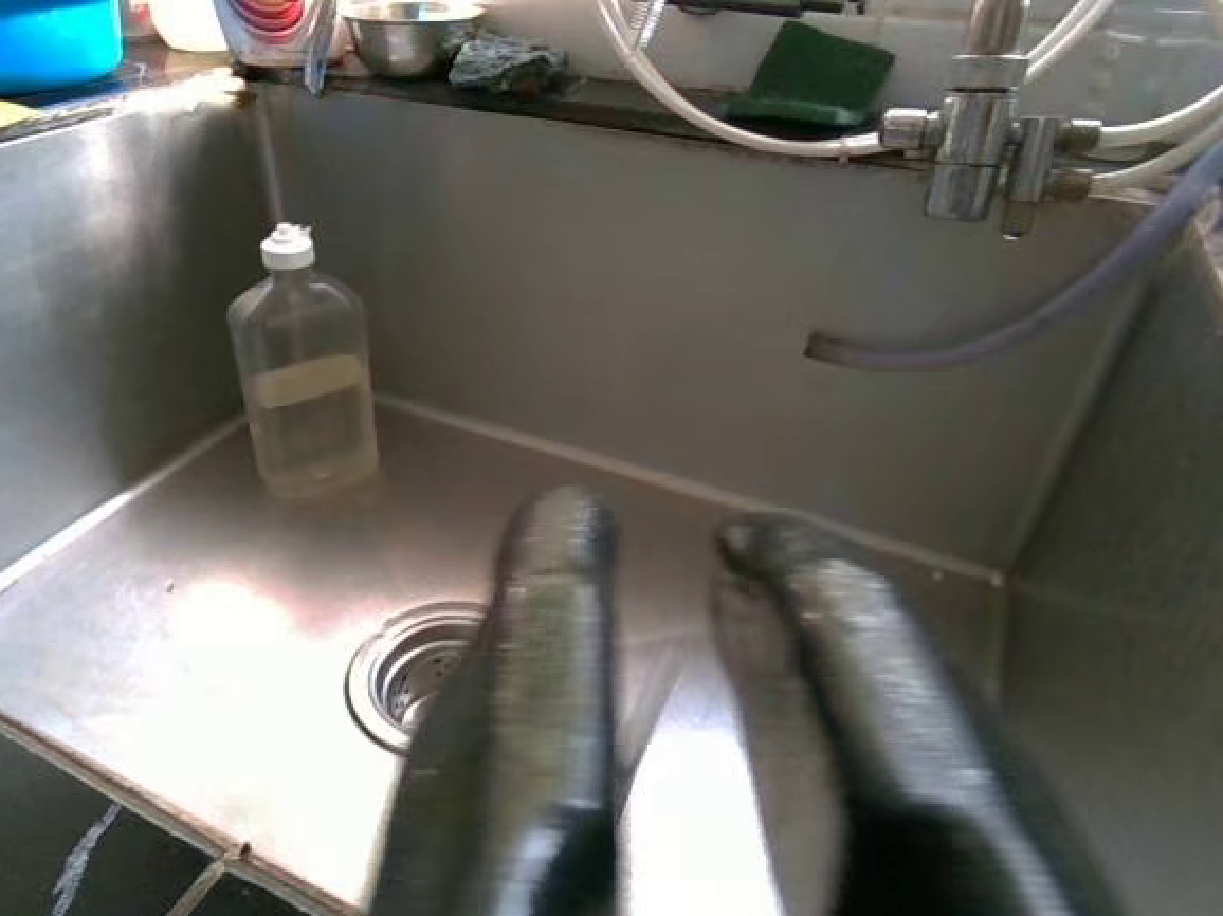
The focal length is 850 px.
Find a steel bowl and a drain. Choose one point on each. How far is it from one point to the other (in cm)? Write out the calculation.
Steel bowl: pixel (407, 41), depth ≈ 49.3 cm
Drain: pixel (403, 665), depth ≈ 46.3 cm
Gap across the image ≈ 35.7 cm
Depth gap = 49.3 - 46.3 = 3.0 cm
Distance = √(gap across the image² + depth gap²) = √(35.7² + 3.0²) = 35.8 cm
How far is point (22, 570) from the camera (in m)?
0.49
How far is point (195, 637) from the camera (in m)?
0.47
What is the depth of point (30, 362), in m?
0.46
